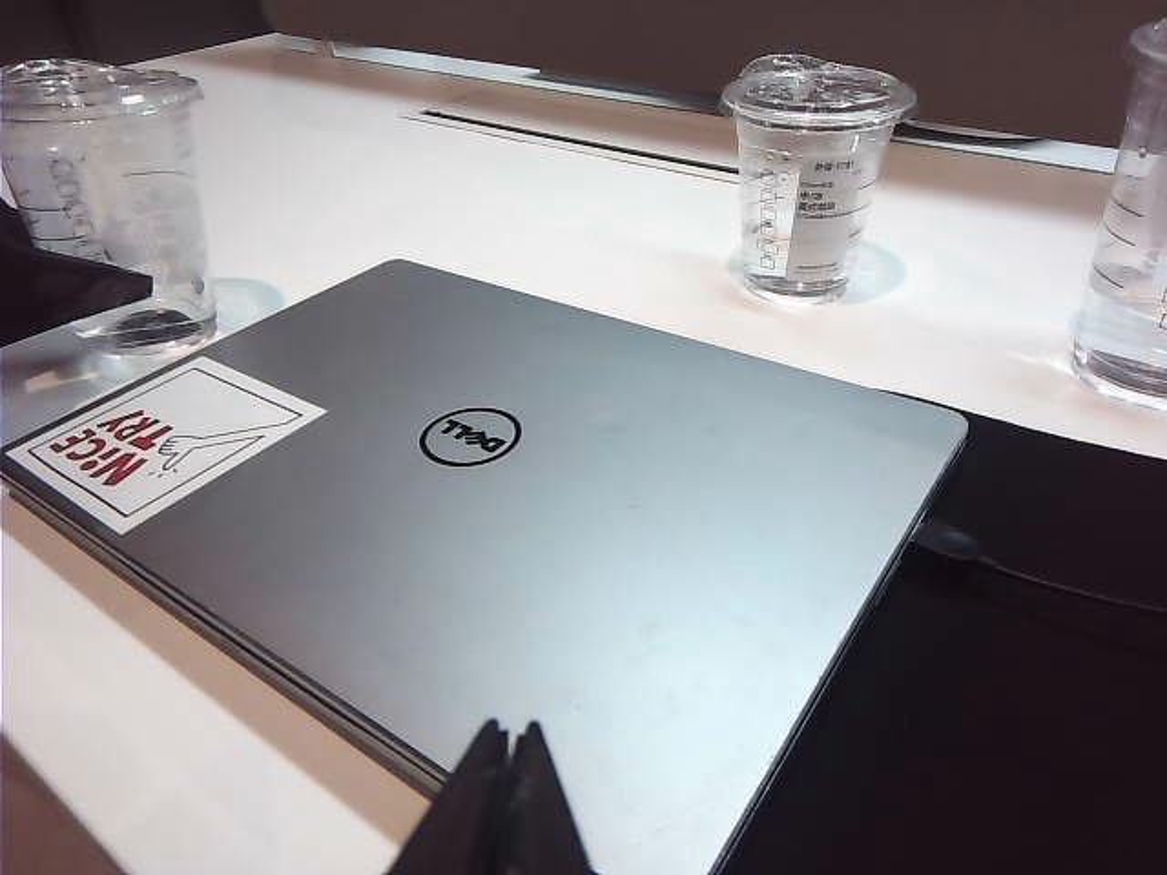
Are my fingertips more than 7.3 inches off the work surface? nope
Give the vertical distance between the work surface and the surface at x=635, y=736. 0.7 inches
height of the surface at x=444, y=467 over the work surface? 0.8 inches
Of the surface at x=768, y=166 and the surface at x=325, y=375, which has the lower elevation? the surface at x=325, y=375
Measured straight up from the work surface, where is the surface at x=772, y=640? 0.8 inches
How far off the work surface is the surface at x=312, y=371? 0.8 inches
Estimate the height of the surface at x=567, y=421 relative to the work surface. 0.8 inches
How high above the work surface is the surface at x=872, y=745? 0.0 inches
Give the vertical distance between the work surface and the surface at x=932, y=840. 0.0 inches
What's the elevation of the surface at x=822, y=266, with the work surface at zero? 0.9 inches
